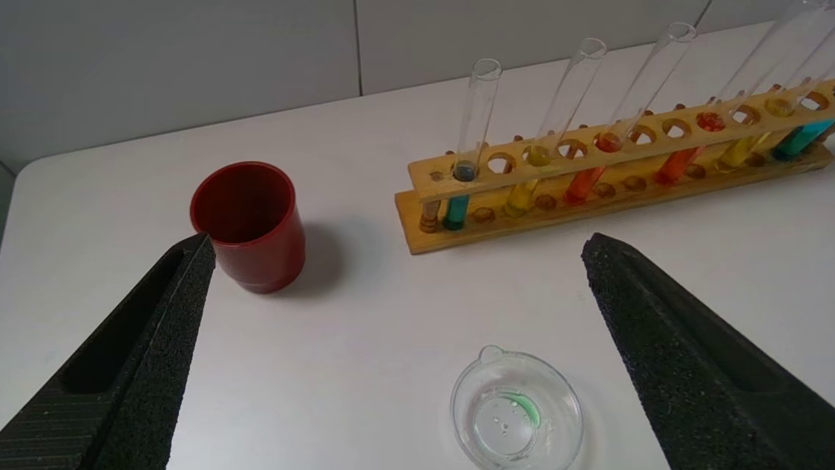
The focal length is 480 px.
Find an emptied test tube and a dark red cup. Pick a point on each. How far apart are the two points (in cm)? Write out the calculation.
Emptied test tube: pixel (587, 57), depth ≈ 28.8 cm
Dark red cup: pixel (243, 209), depth ≈ 42.6 cm
Offset in the image plane ≈ 25.3 cm
Depth offset = 42.6 − 28.8 = 13.8 cm
Total distance = √(offset in the image plane² + depth offset²) = √(25.3² + 13.8²) = 28.8 cm
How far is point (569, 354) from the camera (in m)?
0.387
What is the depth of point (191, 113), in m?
0.527
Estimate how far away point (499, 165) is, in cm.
44.9
